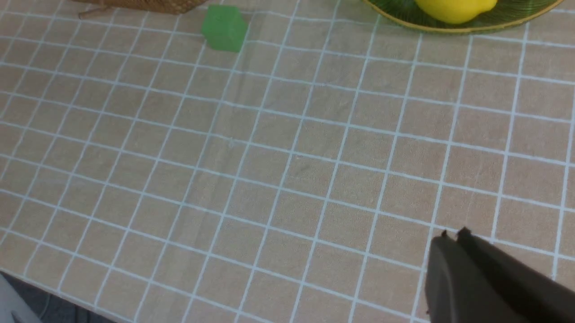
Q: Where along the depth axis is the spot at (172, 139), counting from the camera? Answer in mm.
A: 456 millimetres
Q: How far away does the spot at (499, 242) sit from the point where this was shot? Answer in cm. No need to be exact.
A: 35 centimetres
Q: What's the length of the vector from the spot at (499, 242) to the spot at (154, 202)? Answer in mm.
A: 335 millimetres
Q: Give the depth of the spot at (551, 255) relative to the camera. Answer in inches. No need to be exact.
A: 13 inches
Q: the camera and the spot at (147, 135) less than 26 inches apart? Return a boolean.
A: true
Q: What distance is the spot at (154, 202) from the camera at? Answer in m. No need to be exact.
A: 0.43 metres
